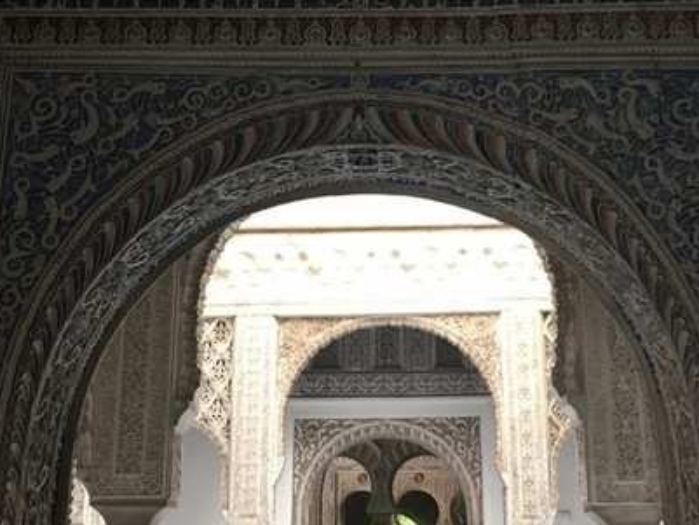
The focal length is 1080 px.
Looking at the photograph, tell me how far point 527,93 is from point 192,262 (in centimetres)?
226

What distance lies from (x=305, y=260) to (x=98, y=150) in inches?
179

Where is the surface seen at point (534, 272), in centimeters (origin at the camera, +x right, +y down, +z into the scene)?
(124, 7, 717)

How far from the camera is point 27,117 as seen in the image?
116 inches

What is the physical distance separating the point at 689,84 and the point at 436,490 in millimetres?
13878

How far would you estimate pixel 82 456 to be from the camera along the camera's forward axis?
5111mm

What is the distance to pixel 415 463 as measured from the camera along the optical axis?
1597 centimetres

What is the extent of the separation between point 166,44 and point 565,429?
15.8 ft

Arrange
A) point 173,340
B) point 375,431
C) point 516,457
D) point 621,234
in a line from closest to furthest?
point 621,234, point 173,340, point 516,457, point 375,431

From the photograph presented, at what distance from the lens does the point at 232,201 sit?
320 cm

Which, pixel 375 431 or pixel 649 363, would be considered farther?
pixel 375 431

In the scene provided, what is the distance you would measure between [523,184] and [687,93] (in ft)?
1.67

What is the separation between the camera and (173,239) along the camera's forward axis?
3210mm

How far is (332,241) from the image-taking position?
24.2 ft

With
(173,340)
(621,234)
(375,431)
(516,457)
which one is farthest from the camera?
(375,431)

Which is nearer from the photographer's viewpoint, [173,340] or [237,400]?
[173,340]

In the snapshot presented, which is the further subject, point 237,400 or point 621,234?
point 237,400

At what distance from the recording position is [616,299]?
3.17 metres

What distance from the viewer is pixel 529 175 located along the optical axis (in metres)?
2.88

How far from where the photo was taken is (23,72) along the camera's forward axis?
299 centimetres

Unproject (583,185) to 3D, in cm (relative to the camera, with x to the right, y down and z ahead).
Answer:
(62, -20, 283)

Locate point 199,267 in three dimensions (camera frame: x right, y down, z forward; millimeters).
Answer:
(-657, 22, 4755)

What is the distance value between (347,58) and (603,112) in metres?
0.71
